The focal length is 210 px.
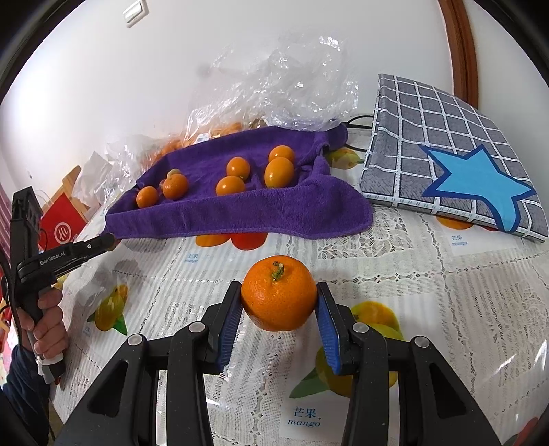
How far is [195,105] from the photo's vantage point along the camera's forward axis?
430 mm

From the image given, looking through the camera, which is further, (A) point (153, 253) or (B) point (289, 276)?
(A) point (153, 253)

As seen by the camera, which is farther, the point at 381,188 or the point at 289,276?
the point at 381,188

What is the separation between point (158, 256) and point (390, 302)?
9.24 inches

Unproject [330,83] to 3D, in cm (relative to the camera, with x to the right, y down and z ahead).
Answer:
(8.0, -23.4, 26.1)

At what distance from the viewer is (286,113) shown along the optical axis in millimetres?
323

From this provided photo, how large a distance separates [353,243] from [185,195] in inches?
9.64

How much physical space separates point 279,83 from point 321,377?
0.435 meters

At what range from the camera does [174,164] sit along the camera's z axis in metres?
0.385

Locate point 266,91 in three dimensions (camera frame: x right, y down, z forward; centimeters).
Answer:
(-2.5, -28.6, 35.5)

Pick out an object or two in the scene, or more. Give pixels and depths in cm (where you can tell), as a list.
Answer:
- blue star [446, 158]: 18.1 cm
- lace fruit-print tablecloth [446, 309]
- orange [279, 296]: 9.9 cm
- towel [240, 213]: 19.4 cm

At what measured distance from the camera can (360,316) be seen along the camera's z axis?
121 mm

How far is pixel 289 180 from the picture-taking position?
0.227 metres

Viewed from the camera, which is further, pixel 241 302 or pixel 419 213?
pixel 419 213

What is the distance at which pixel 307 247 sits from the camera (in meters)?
0.175

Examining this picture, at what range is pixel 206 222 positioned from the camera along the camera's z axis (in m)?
0.210

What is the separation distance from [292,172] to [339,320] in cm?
17.9

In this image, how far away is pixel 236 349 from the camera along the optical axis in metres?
0.123
